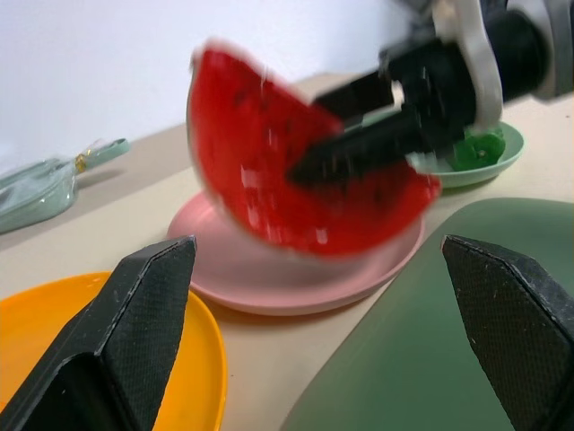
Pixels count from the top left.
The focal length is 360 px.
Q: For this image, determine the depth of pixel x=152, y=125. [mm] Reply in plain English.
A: I'd estimate 611mm.
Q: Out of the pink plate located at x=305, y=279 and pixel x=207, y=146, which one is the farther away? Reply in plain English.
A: I'd go with the pink plate located at x=305, y=279.
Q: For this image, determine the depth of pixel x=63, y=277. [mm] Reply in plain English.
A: The depth is 286mm.
